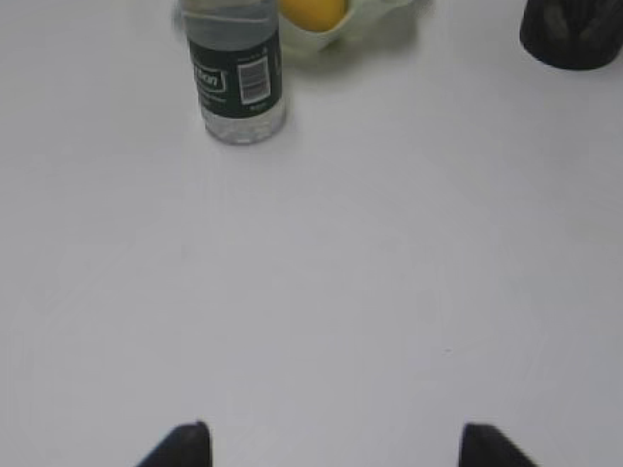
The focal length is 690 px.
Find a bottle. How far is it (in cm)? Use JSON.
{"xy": [230, 14], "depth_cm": 39.4}
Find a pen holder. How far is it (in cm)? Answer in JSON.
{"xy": [579, 14], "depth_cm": 49.3}
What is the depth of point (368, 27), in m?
0.545
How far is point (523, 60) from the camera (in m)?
0.532
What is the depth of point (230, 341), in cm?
37.7
